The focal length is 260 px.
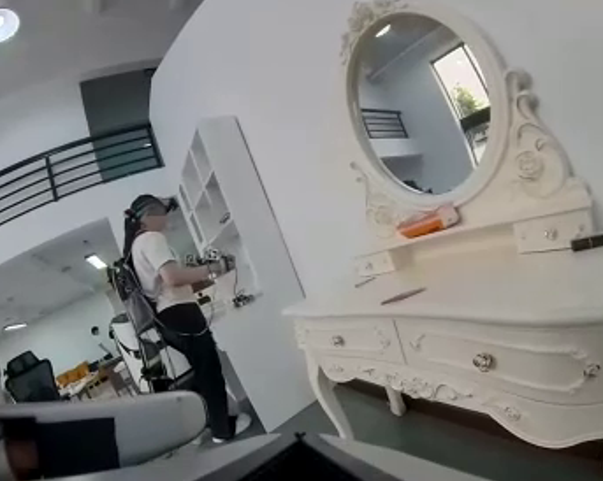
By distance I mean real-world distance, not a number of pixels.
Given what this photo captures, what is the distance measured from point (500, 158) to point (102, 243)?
472.2cm

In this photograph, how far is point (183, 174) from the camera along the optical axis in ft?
6.646

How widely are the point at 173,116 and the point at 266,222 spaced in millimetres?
1979

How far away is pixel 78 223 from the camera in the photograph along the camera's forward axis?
284.0 centimetres

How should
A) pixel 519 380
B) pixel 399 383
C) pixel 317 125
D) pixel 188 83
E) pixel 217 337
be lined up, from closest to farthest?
pixel 519 380, pixel 399 383, pixel 317 125, pixel 217 337, pixel 188 83

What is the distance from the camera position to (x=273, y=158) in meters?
1.458

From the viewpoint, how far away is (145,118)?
358.6 cm

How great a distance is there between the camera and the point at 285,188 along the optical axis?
1.438 m

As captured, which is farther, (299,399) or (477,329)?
(299,399)

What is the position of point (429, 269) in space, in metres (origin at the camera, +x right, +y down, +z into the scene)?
(0.356, 0.069, 0.695)

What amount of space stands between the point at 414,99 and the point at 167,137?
10.108 ft

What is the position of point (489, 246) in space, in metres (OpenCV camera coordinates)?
(0.528, -0.007, 0.668)

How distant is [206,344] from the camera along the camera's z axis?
56.42 inches

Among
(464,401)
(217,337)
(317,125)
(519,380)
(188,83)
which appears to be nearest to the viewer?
(519,380)

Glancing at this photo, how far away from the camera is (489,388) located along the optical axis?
34.0cm

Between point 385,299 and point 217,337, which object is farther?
point 217,337

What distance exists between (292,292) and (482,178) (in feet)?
3.903

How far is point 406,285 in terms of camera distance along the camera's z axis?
0.631 meters

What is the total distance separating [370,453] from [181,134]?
3.007 meters

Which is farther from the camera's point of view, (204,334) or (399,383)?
(204,334)

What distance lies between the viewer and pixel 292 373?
4.825ft

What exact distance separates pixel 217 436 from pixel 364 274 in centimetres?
147.1

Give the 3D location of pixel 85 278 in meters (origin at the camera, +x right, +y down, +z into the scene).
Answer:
(-3.794, 0.459, 3.909)
